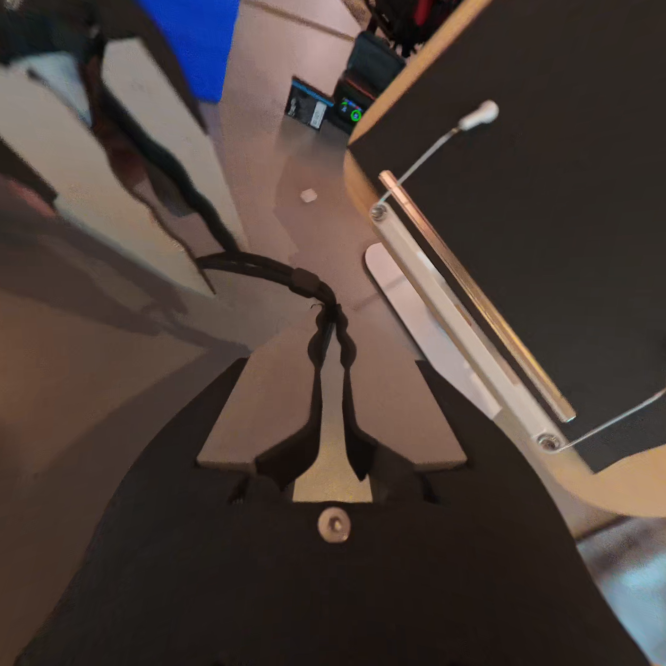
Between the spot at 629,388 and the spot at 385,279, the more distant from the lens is the spot at 385,279.
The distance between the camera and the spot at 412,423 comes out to 7.3 cm.
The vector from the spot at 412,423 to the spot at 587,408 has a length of 17.9 cm.
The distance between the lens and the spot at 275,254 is 26.8 cm.
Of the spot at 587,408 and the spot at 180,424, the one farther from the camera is the spot at 587,408.
